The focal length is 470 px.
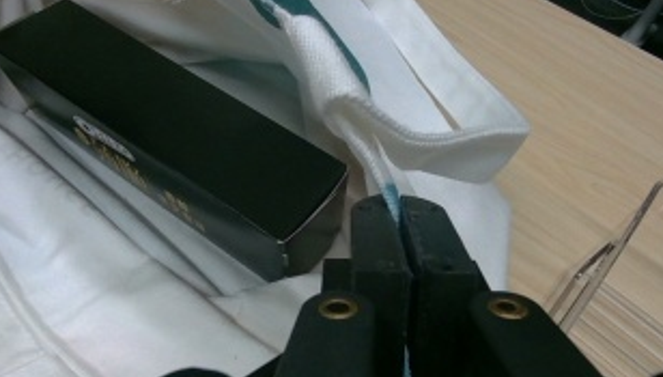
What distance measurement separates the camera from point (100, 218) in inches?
8.81

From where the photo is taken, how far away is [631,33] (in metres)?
1.441

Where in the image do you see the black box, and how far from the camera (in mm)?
(164, 130), 209 mm

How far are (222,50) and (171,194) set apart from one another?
0.115m

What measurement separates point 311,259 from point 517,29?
28.2 cm

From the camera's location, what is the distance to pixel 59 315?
0.639 feet

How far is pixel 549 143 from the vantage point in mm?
303

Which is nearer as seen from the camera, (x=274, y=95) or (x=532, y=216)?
(x=532, y=216)

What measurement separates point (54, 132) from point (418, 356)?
0.845 feet

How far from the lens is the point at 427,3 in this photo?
0.387m

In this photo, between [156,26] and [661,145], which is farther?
[661,145]

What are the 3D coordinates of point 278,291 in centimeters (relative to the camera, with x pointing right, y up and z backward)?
(-2.3, -4.5, -20.5)

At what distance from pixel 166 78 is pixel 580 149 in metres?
0.255

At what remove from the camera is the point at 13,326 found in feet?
0.622

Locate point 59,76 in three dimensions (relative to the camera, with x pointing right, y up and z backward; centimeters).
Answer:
(-12.6, 5.2, -22.4)

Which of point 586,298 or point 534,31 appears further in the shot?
point 534,31

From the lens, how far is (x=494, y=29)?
37.4cm

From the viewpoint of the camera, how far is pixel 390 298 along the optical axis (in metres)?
0.078
